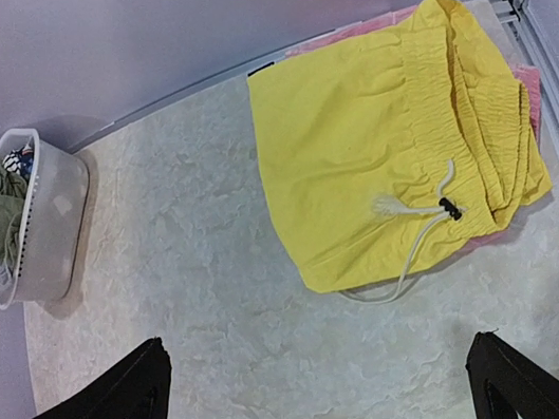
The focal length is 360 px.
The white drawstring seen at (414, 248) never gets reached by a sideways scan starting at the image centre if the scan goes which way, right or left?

Left.

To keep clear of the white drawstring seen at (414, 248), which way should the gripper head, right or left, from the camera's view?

Left.

